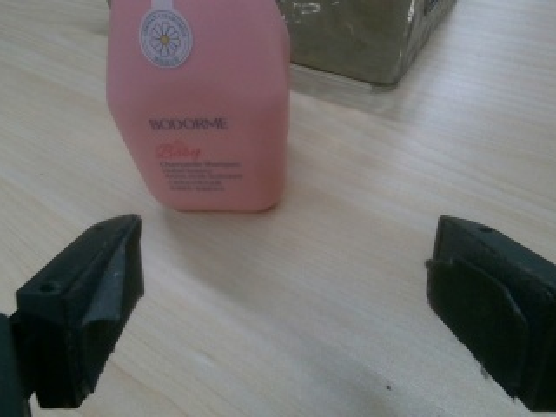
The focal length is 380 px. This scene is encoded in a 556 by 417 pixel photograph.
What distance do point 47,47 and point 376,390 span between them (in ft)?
1.15

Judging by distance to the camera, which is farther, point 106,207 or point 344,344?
point 106,207

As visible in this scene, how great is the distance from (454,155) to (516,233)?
5.2 centimetres

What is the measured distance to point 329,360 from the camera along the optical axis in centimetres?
14.6

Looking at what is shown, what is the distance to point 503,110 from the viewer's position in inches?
8.95

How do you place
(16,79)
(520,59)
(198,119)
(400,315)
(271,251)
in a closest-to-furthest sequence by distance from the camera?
(198,119) < (400,315) < (271,251) < (520,59) < (16,79)

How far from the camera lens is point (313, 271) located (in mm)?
169

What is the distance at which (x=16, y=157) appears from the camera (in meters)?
0.22

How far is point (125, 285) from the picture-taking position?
8.5 cm

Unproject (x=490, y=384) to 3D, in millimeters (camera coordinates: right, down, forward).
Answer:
(75, 63, 140)

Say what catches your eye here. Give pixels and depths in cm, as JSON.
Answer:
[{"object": "bin", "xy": [355, 35], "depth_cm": 22.4}, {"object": "pink bottle", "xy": [207, 105], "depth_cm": 13.0}]

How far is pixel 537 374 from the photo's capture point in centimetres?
7.1

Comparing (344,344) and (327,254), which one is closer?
(344,344)

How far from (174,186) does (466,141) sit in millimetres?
158

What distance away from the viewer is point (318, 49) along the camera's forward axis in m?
0.24

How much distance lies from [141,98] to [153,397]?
11.1 centimetres

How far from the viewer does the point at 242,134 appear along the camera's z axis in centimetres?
14.0

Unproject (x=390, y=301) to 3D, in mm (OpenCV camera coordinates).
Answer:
(46, 38, 160)
